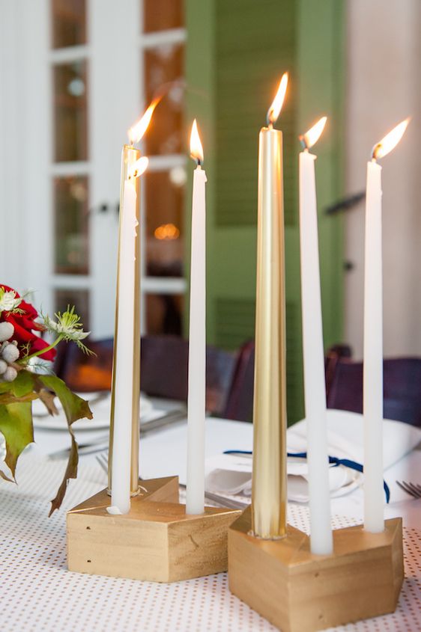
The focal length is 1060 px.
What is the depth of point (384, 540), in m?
0.702
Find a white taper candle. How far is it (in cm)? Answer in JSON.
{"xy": [314, 360], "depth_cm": 67.7}
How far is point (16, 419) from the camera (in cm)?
81.1
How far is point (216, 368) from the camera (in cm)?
163.7
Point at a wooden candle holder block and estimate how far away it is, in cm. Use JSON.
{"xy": [148, 536], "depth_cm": 73.5}
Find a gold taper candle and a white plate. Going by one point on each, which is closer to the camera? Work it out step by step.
Gold taper candle: at (270, 339), depth ≈ 69.9 cm
White plate: at (82, 422), depth ≈ 123.3 cm
Compare the depths: 69.9 < 123.3
Closer to the camera: gold taper candle
